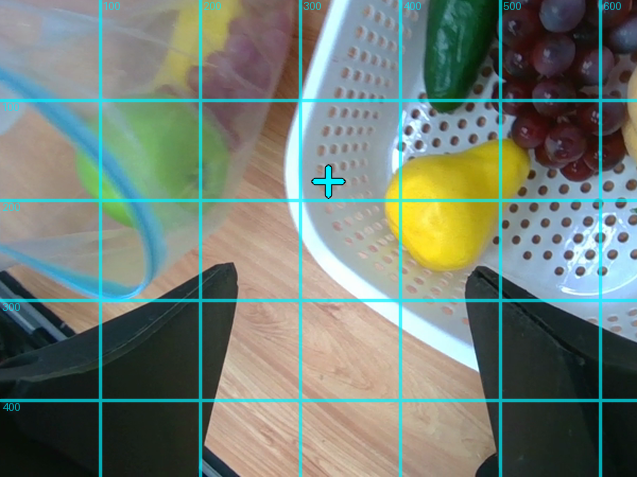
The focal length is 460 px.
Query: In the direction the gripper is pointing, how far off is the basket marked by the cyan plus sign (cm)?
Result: That'd be 11.2 cm.
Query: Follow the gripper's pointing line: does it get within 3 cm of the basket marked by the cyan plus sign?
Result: no
